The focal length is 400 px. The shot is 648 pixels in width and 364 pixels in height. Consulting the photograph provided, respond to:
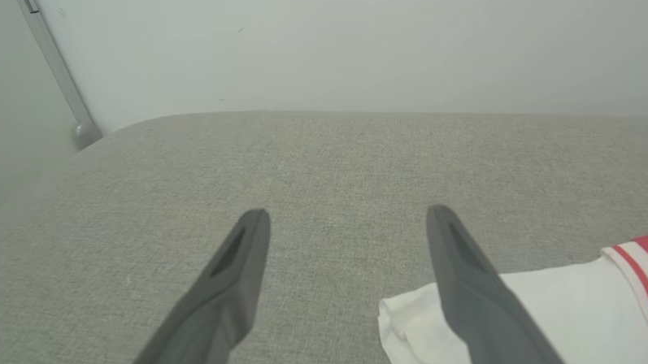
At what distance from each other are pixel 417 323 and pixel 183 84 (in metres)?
0.631

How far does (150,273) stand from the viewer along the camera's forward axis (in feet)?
0.806

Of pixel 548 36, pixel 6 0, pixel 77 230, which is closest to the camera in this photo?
pixel 77 230

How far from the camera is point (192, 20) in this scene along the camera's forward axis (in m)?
0.625

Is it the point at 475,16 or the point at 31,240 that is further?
the point at 475,16

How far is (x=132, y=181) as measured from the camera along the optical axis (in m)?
0.347

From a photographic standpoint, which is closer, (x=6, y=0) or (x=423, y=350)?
(x=423, y=350)

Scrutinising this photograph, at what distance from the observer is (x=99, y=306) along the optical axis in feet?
0.753

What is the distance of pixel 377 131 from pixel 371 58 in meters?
0.238

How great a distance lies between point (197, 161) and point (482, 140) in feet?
0.819

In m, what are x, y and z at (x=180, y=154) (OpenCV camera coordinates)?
(-0.129, -0.024, 0.377)

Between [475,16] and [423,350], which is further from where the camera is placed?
[475,16]

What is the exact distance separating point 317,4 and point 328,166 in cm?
33.1

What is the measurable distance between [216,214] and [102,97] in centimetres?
60.7

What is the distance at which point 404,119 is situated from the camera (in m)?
0.404

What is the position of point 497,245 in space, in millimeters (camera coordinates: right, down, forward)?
(100, 37, 220)

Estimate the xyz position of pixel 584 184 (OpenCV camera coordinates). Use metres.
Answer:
(0.181, 0.001, 0.258)

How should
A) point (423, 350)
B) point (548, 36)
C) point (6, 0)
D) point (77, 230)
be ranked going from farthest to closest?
1. point (6, 0)
2. point (548, 36)
3. point (77, 230)
4. point (423, 350)

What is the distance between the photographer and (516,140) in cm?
32.9

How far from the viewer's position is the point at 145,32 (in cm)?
66.0

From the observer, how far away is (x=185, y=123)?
1.506 ft

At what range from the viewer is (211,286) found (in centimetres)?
8.1

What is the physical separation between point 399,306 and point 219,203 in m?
0.160
